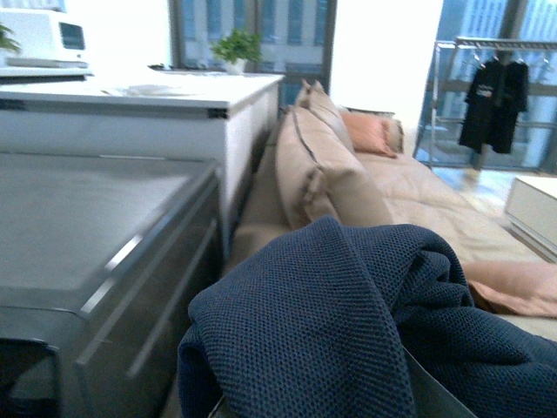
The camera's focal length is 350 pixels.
Operator: So how far is pixel (111, 249) from pixel (279, 377)? (Unit: mm) A rough figure will do. Number only.
Robot: 333
Operator: What distance is pixel (399, 363) from the camera at? (Unit: mm) A rough figure will do. Number only.
Robot: 63
Operator: Which is nearest the camera out of pixel (111, 249) and pixel (279, 377)?
Robot: pixel (279, 377)
Operator: Depth of pixel (101, 212) minus depth of pixel (368, 313)? (Unit: mm) A rough figure will do. Number only.
Robot: 373
